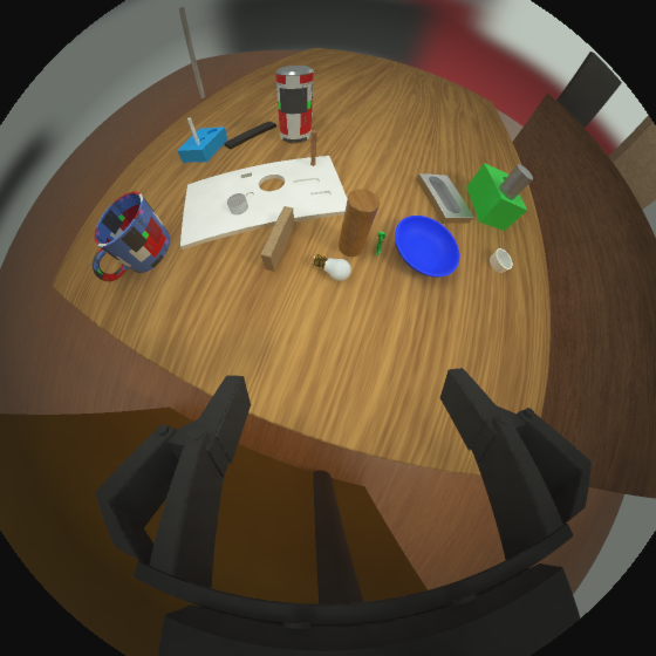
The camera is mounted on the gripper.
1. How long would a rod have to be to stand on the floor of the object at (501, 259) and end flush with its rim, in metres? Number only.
0.015
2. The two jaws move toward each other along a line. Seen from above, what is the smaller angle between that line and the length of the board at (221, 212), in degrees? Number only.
12
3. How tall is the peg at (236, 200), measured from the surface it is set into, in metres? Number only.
0.015
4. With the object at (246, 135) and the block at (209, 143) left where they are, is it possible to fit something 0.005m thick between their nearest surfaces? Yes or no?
Yes
